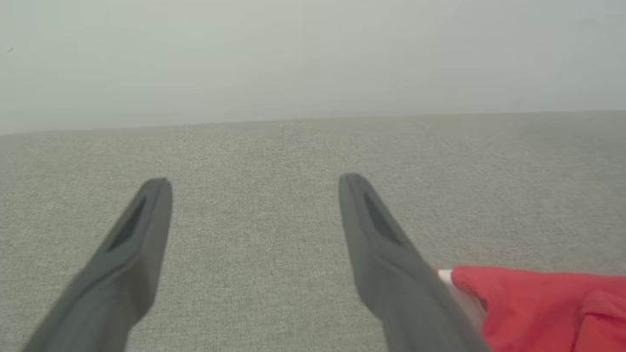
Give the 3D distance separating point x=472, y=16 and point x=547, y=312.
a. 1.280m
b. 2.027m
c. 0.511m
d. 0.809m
c
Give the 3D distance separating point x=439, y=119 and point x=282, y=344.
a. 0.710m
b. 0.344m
b
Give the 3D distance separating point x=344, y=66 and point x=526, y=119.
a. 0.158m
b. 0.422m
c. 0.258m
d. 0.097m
c
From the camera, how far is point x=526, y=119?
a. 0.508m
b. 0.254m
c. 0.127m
a
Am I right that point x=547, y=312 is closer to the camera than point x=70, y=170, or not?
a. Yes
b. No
a
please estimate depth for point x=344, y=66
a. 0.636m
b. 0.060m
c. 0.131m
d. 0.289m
a
